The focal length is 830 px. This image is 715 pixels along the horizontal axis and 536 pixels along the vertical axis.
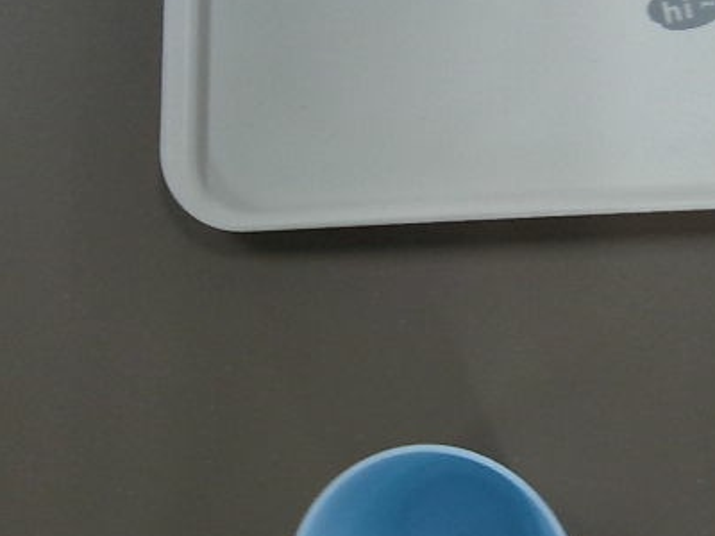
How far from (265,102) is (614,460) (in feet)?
0.60

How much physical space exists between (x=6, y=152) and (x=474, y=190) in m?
0.19

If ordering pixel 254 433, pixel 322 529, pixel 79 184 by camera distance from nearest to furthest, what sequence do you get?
1. pixel 322 529
2. pixel 254 433
3. pixel 79 184

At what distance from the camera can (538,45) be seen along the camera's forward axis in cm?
30.3

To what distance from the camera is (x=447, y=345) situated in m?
0.29

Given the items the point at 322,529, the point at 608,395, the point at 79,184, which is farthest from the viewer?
the point at 79,184

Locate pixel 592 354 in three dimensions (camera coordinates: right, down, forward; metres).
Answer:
(0.081, 0.030, 0.283)

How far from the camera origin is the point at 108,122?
0.34 metres

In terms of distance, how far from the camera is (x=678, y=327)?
278mm

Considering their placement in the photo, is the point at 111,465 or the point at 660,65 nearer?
the point at 660,65

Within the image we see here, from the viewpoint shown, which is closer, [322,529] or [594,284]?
[322,529]

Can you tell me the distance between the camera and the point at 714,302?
10.89 inches

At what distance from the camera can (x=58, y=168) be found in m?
0.34

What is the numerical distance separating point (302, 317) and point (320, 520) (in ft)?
0.27

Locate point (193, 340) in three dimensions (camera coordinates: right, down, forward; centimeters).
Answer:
(-6.1, 2.7, 31.6)

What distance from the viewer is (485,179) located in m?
0.30

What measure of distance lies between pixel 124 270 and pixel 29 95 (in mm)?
88

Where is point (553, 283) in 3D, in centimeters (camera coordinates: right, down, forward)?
(6.9, 0.5, 29.0)

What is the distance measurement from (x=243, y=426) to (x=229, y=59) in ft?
0.47

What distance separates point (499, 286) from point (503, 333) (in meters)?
0.02

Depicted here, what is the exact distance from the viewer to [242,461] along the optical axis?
0.30m

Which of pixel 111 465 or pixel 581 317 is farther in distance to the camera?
pixel 111 465

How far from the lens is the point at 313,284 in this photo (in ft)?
1.01
